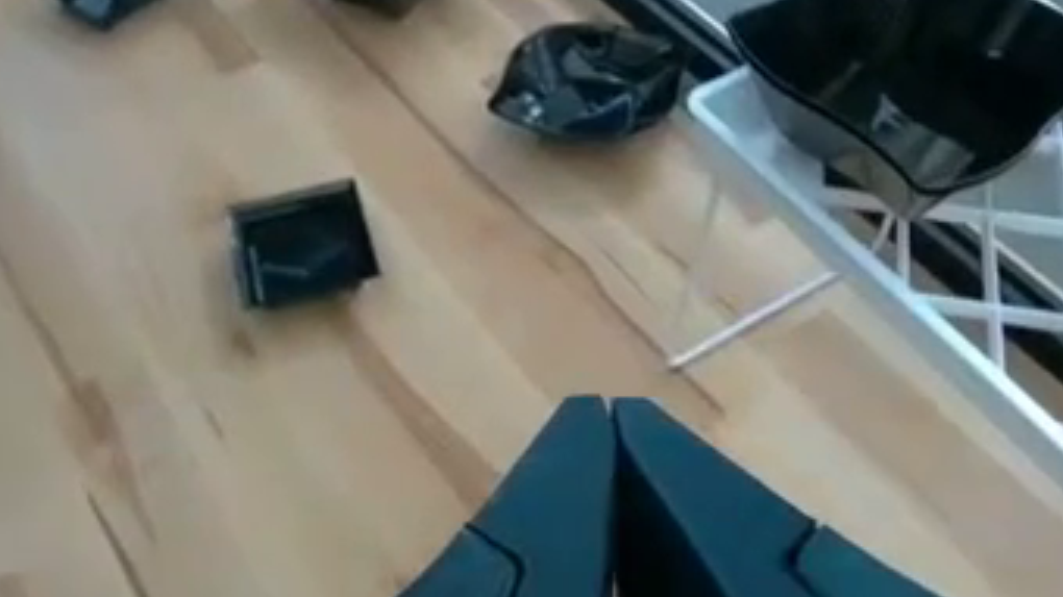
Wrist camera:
### If someone blew on the glossy black mini plate at (304, 254) from the side facing away from the middle of the photo, which way would it drift in the image, left or right?
right

### If the goal is to get the glossy black mini plate at (304, 254) nearer the photo's vertical midline, should I tap its left or right side?
left

